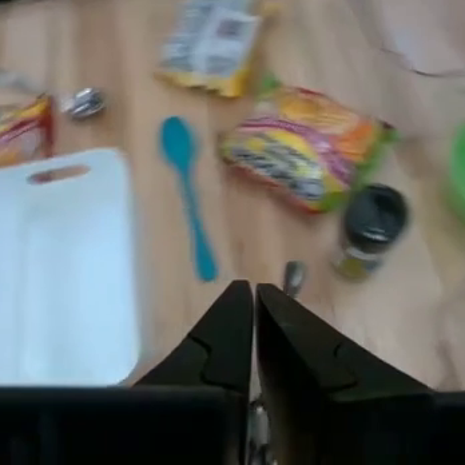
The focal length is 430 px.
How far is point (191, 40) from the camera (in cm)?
46.8
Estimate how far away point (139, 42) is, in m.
0.530
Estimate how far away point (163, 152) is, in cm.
45.9
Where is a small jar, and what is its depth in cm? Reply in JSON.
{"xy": [376, 213], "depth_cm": 29.4}
